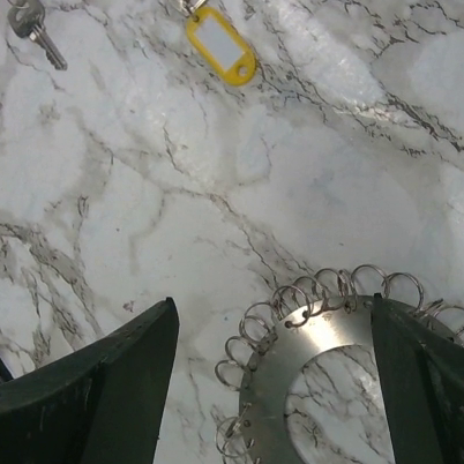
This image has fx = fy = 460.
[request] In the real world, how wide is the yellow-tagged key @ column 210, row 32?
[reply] 2.2 cm
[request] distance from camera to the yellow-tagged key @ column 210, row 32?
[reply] 24.7 cm
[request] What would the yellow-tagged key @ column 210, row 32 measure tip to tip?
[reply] 4.9 cm
